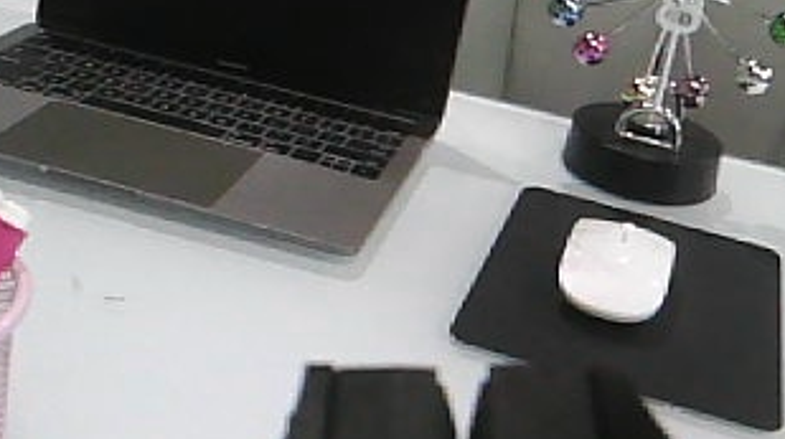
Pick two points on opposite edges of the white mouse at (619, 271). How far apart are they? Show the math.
Real size ≈ 5.8 cm
Opposite edges: (561, 252), (667, 287)
Size in pixels = √((667 − 561)² + (287 − 252)²) = 112 px
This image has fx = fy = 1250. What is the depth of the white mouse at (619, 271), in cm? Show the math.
Depth = focal length × real size ÷ size in pixels = 1250 × 5.8 ÷ 112 = 64.7 cm
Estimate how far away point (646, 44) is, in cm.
109.3
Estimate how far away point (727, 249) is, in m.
0.76
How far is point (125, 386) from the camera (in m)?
0.53
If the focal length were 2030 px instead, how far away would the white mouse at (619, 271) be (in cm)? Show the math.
Depth = focal length × real size ÷ size in pixels = 2030 × 5.8 ÷ 112 = 105.1 cm
